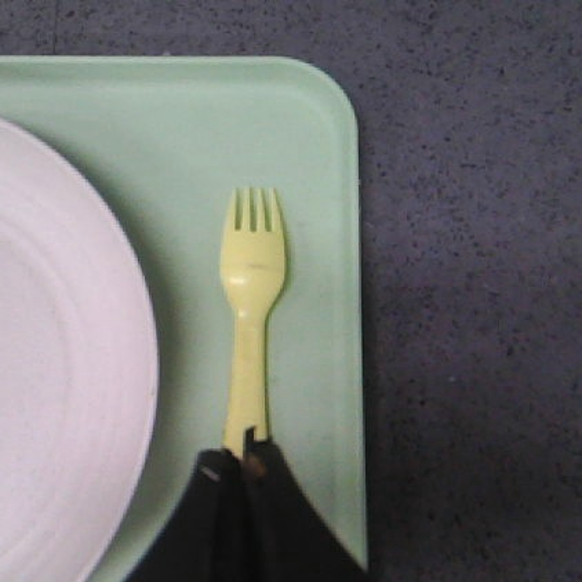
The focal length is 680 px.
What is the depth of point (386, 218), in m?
0.27
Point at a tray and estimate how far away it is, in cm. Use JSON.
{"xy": [166, 131], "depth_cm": 28.3}
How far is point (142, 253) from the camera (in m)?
0.27
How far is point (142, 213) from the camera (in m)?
0.28
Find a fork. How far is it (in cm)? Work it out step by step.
Pixel: (254, 254)
Edges: (253, 189), (253, 436)
Apparent size = 436 - 189 = 247 px
Actual size ≈ 9.9 cm
Distance = focal length * actual size / apparent size = 680 * 9.9 / 247 = 27.3 cm
